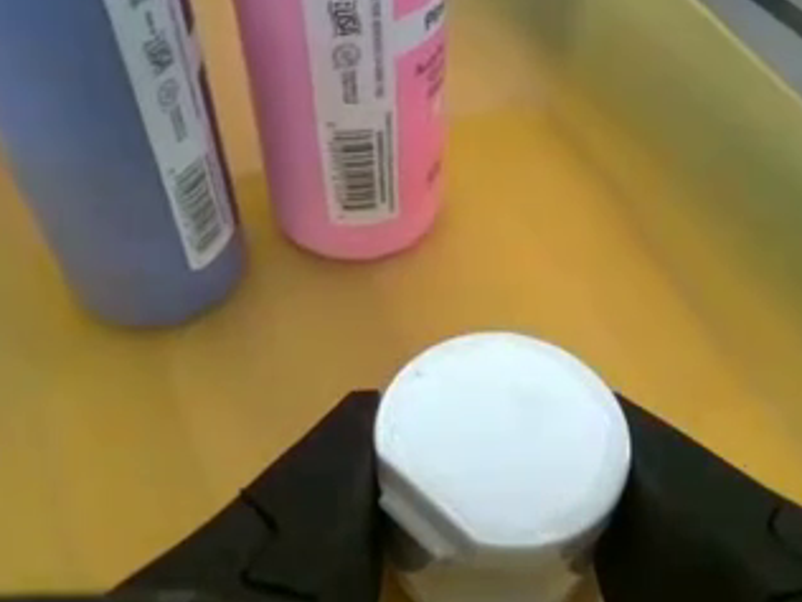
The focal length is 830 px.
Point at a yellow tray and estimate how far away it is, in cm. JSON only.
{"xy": [676, 232], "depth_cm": 22.9}
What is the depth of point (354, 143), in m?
0.195
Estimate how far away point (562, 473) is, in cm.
8.3
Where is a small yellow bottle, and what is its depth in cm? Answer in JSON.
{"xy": [501, 425], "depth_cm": 8.7}
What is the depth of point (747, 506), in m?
0.073
